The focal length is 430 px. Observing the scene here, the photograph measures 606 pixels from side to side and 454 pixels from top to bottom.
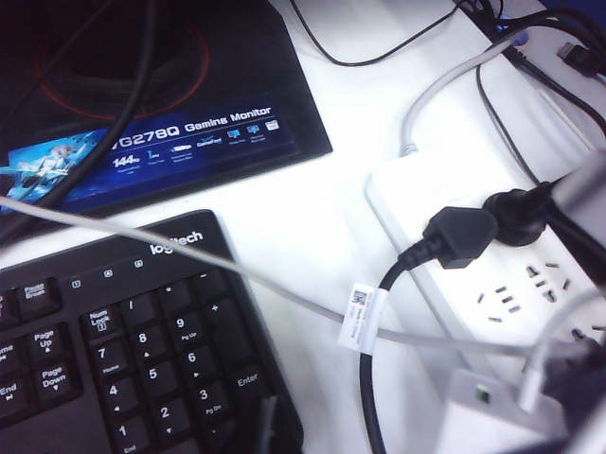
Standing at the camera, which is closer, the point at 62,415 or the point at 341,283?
the point at 62,415

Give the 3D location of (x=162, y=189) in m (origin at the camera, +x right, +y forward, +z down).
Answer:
(-0.097, 0.281, -0.025)

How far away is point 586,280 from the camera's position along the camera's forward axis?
261 mm

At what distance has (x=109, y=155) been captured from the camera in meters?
0.285

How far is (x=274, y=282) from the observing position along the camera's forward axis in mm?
269

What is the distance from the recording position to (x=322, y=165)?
31.6cm

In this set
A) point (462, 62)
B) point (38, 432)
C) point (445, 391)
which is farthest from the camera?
point (462, 62)

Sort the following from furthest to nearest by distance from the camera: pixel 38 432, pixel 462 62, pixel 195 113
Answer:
pixel 462 62 → pixel 195 113 → pixel 38 432

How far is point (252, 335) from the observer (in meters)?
0.234

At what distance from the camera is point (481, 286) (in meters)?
0.252

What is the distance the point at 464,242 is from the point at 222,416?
157 mm

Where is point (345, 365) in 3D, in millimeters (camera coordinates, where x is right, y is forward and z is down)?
(20, 249, 80)

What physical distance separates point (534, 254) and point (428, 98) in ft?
0.525

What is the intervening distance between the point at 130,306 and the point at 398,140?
0.738 ft

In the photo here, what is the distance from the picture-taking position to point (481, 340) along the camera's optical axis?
0.238m

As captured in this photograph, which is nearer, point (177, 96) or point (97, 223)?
point (97, 223)

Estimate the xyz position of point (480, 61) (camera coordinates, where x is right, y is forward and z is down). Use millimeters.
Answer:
(152, 387, -150)

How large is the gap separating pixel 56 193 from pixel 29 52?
0.140 meters

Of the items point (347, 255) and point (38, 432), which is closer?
point (38, 432)

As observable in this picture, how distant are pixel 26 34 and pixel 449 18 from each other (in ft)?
1.210

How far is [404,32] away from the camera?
1.318 ft

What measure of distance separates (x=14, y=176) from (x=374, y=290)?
23.4 centimetres

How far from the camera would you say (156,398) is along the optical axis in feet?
0.690
